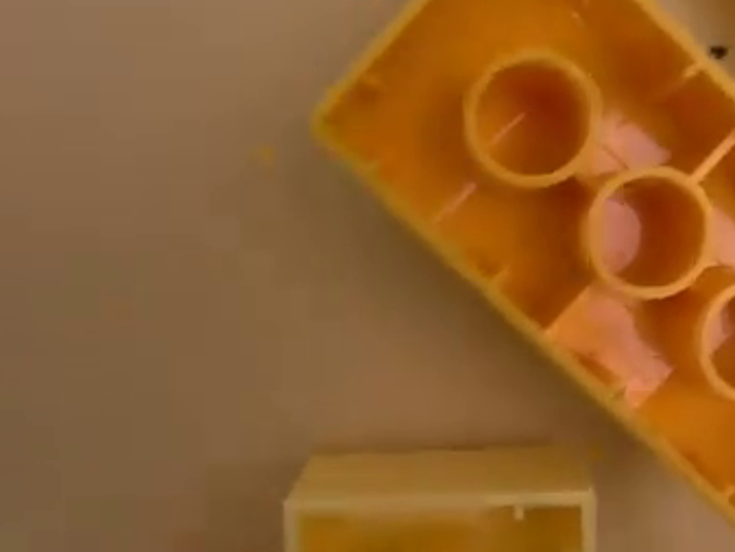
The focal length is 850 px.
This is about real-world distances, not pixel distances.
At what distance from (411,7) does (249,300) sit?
4.3cm

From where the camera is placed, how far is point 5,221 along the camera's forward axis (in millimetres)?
113

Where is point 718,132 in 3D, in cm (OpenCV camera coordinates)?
(3.5, -1.5, 8.4)

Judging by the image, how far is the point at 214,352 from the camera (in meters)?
0.11

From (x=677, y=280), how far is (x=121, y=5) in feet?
0.24

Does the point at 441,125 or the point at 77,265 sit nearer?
the point at 441,125

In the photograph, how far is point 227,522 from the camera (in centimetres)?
11.2

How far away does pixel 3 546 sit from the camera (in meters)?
0.12

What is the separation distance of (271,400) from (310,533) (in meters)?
0.03

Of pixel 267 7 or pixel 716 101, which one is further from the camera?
pixel 267 7

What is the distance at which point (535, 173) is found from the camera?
0.296ft

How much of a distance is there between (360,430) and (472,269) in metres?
0.04

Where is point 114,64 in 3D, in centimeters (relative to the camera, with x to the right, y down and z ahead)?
(-3.0, -2.5, 11.0)

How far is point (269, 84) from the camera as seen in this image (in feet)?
0.35

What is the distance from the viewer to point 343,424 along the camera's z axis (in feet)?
0.36

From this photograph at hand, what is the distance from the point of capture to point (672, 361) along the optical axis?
8.6 cm

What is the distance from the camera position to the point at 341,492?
0.09 meters

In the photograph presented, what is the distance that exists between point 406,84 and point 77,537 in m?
0.07

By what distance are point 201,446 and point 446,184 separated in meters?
0.05

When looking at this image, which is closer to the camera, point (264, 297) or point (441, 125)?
point (441, 125)

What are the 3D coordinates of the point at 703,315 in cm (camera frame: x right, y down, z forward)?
(3.4, 0.4, 8.2)
